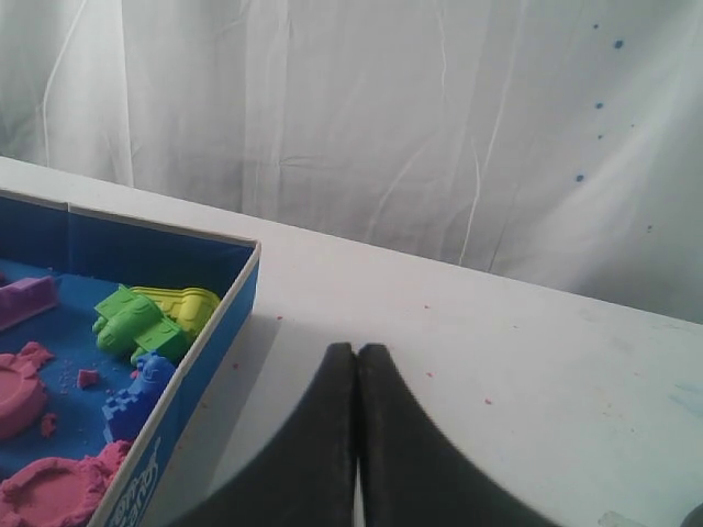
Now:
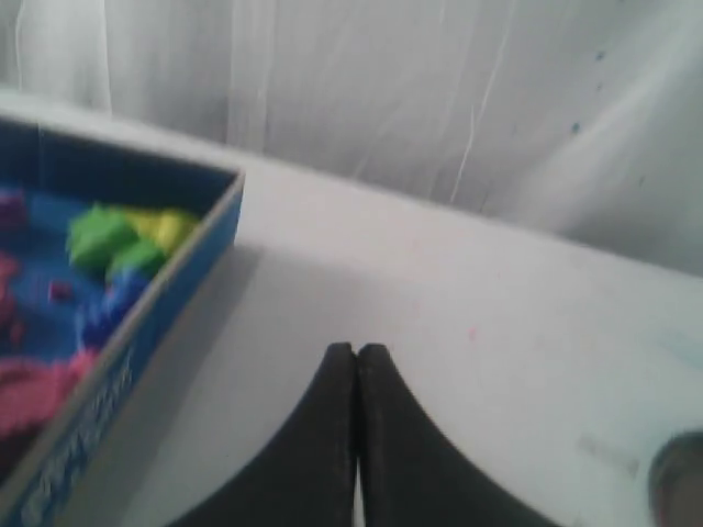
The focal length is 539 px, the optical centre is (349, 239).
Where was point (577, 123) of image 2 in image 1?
[581, 173]
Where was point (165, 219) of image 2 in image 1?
[186, 295]
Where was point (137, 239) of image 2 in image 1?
[160, 319]
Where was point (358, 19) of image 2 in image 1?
[364, 87]
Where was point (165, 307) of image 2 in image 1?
[188, 395]
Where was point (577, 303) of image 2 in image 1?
[591, 361]
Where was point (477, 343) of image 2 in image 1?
[492, 410]
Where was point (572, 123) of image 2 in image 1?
[576, 173]
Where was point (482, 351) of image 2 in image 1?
[498, 419]
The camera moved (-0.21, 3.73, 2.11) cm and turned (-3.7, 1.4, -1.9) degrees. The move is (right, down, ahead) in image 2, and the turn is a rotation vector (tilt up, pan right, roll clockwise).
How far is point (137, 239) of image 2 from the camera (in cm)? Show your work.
Match in image 1: (160, 319)
Lens distortion: small
With the camera's turn undone = (160, 319) rotated by (3.7, -1.4, 1.9) degrees = (144, 278)
Parallax in y = 278 − 239 = 39 px
Pixels from centre = 278 − 239 = 39 px
Depth = (focal length × move down − pixels from centre × move ahead) ÷ parallax = (539 × 3.73 − 39 × 2.11) ÷ 39 = (2010.47 − 82.29) ÷ 39 = 1928.18 ÷ 39 = 49.4 cm
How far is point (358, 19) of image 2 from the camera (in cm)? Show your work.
Match in image 1: (364, 87)
Lens distortion: small
With the camera's turn undone = (364, 87) rotated by (3.7, -1.4, 1.9) degrees = (357, 49)
Parallax in y = 49 − 19 = 30 px
Pixels from centre = 49 − 239 = -190 px
Depth = (focal length × move down − pixels from centre × move ahead) ÷ parallax = (539 × 3.73 − (-190) × 2.11) ÷ 30 = (2010.47 − (-400.9)) ÷ 30 = 2411.37 ÷ 30 = 80.4 cm
